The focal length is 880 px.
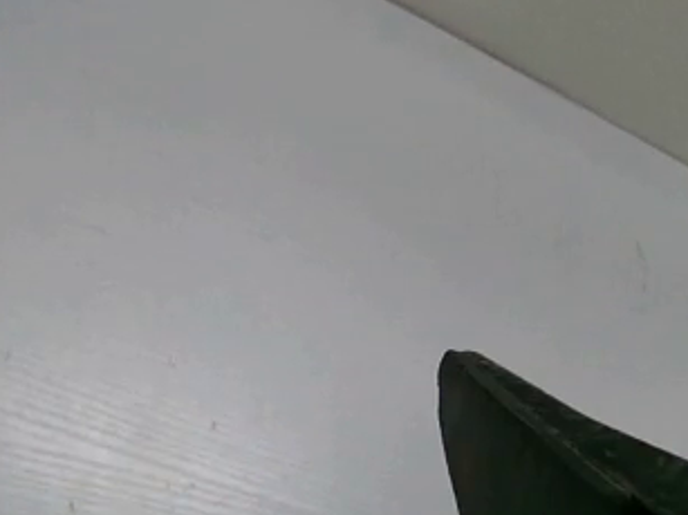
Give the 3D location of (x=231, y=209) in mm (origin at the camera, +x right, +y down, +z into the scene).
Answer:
(-67, -28, 519)

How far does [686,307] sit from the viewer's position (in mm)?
749

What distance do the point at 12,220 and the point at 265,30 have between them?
0.764ft

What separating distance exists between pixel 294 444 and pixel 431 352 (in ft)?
0.408

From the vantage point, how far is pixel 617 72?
0.736 meters

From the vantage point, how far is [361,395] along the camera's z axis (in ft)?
1.723

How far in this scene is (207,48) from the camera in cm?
55.2

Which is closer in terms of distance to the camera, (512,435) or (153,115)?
(512,435)

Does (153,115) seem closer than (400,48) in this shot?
Yes

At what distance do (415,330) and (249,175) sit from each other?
14.4 centimetres

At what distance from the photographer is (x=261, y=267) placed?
1.692 feet

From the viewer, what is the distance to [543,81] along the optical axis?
0.748 meters

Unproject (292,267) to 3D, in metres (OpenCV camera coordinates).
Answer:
(-0.032, 0.006, 0.529)

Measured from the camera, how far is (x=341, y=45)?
0.623m

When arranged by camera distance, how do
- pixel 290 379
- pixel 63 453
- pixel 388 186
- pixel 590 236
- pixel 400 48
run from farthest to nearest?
pixel 590 236 > pixel 400 48 > pixel 388 186 > pixel 290 379 > pixel 63 453

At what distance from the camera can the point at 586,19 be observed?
68.6 centimetres

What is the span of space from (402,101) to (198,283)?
23.1 cm

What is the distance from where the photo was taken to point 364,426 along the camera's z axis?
20.41 inches

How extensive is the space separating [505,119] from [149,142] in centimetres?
31.0

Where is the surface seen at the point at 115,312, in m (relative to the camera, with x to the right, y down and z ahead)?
(-0.121, 0.029, 0.452)

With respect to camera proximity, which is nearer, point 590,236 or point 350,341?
point 350,341

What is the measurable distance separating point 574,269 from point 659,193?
0.156 meters

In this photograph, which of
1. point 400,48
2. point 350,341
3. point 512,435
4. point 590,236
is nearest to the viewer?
point 512,435
